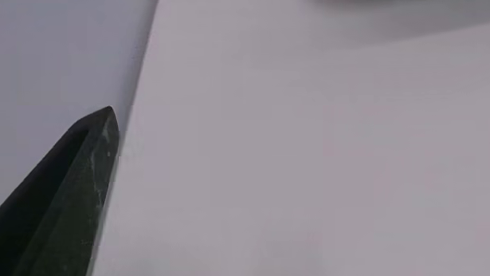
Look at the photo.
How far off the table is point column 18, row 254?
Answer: about 25.8 centimetres
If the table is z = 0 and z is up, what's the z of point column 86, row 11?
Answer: about 8.0 centimetres
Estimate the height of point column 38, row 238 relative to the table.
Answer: about 25.6 centimetres
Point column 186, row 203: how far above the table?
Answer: about 0.0 centimetres
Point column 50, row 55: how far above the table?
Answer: about 9.8 centimetres
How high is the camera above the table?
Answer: about 31.6 centimetres
